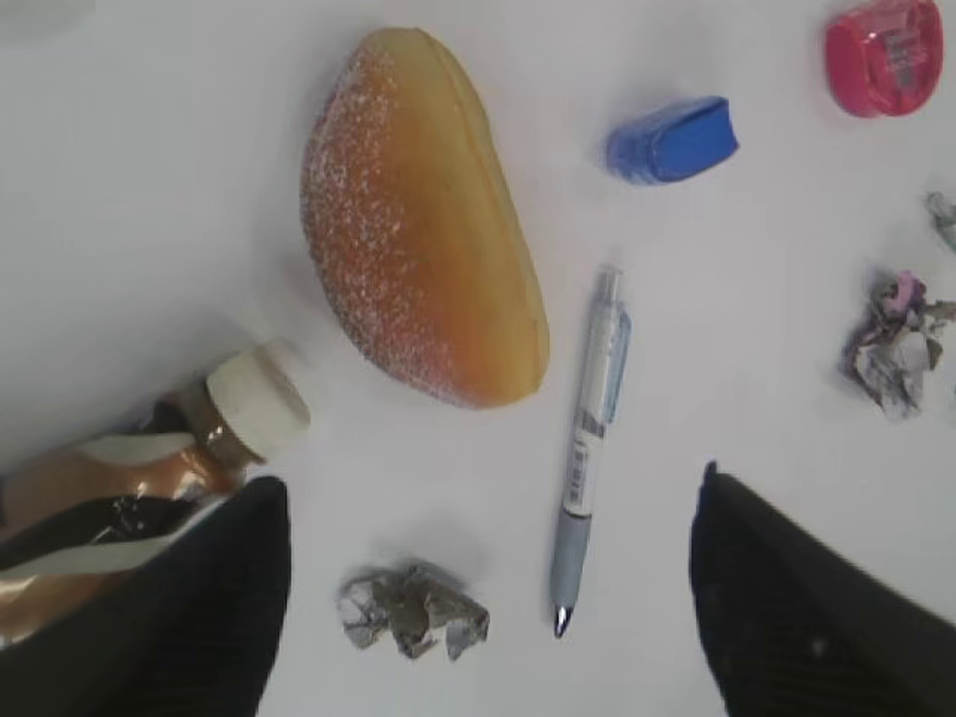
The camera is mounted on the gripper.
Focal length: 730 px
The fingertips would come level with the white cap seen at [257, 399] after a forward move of 96 millimeters.
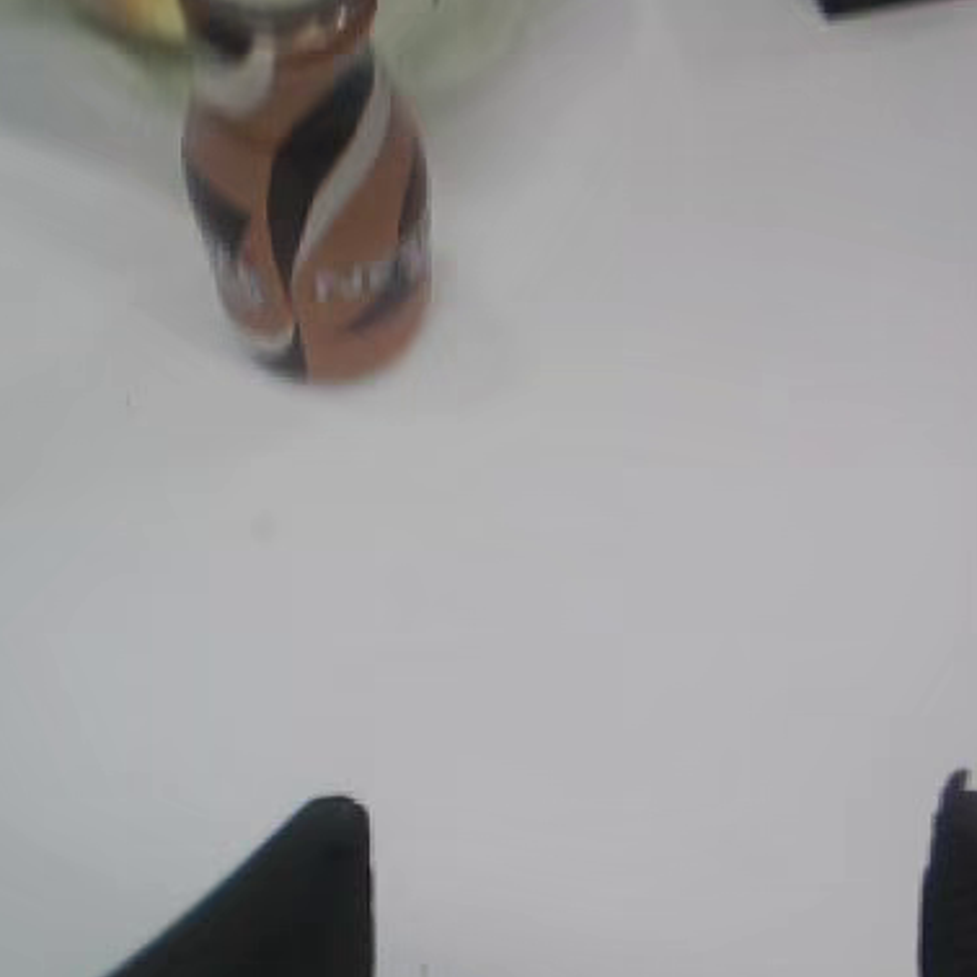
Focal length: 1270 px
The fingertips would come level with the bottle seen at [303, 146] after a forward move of 186 millimeters.
